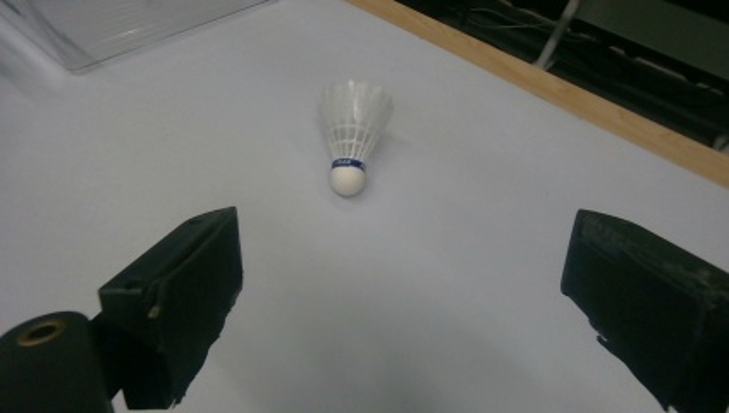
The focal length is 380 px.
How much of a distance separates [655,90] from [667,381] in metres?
2.110

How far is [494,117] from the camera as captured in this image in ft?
1.203

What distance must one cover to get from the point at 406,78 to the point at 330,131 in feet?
0.488

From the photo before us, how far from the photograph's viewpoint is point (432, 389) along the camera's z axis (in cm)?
21.0

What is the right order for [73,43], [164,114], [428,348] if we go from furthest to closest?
[73,43]
[164,114]
[428,348]

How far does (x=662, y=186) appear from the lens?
33.4cm

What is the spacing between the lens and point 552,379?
221 millimetres

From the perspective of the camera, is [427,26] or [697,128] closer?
[427,26]

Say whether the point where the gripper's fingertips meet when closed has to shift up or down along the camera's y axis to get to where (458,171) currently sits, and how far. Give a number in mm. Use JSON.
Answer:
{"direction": "up", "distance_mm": 36}

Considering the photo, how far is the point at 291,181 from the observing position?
0.287 m

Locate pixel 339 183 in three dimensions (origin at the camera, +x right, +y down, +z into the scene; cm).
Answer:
(-1.7, -1.6, 27.0)

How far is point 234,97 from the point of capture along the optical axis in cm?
33.8

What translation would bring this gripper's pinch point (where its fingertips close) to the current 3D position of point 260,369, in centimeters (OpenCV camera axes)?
(-6.6, 8.3, 9.3)

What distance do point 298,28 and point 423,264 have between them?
0.315 m

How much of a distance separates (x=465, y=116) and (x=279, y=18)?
9.63 inches

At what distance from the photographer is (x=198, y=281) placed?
0.232 feet

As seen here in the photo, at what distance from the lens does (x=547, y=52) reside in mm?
1645

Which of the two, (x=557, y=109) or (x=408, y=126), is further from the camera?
(x=557, y=109)

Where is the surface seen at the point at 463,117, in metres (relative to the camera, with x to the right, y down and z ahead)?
(0.096, -0.085, 0.361)

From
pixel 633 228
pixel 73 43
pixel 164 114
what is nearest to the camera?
pixel 633 228

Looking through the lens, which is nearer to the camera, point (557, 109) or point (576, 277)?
point (576, 277)

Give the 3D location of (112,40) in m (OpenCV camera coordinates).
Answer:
(-0.248, -0.164, 0.366)

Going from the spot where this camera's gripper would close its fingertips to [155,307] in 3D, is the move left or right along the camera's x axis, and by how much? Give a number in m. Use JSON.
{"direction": "left", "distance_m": 0.042}

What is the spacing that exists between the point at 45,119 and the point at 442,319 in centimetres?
33.9

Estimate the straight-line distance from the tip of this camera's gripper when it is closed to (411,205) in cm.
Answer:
17.7

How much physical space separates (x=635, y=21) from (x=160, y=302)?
1.922 metres

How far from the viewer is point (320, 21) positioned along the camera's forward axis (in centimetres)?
43.8
